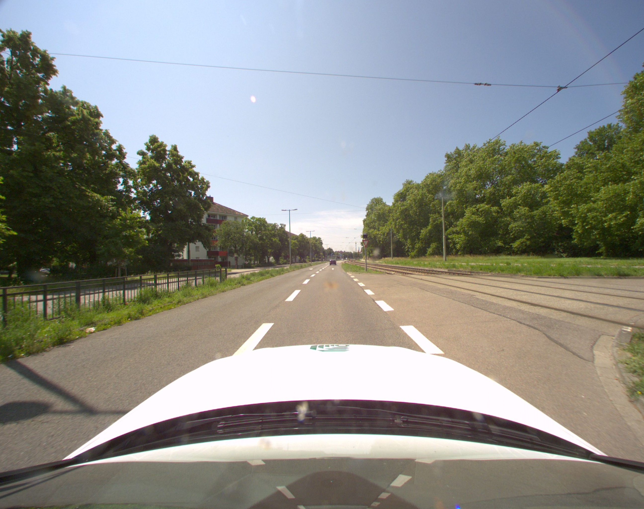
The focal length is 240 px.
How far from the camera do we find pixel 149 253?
1064 inches

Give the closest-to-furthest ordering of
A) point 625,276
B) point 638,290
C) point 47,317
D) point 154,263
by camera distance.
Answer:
point 47,317 → point 638,290 → point 625,276 → point 154,263

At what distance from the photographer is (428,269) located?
83.8ft

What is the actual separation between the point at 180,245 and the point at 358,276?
2777 centimetres

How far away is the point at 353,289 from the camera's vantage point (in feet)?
38.6

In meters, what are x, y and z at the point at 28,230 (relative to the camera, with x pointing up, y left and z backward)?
(1.73, 23.51, -18.98)

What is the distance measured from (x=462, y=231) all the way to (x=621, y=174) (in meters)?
24.5

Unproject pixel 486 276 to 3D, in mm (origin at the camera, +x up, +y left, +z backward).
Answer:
(-1403, -9488, -14331)

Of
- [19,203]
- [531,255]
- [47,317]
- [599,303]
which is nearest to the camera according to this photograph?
[47,317]

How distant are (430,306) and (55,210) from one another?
24.6m

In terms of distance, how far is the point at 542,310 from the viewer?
5617 mm

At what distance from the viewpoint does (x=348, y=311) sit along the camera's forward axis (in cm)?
680

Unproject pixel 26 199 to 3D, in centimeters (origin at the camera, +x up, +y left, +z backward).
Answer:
(349, 1980, -1590)

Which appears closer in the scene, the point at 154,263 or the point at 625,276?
the point at 625,276

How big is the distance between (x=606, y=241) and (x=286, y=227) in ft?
228

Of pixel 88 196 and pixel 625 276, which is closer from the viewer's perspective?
pixel 625 276

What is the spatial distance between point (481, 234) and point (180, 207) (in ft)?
168

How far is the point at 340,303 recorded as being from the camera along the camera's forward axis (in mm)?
8003

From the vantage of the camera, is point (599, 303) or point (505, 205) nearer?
point (599, 303)

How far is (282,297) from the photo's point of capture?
32.0 ft

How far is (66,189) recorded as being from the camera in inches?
690

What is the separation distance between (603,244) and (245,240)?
186 feet

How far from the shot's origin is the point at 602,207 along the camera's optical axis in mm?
25533
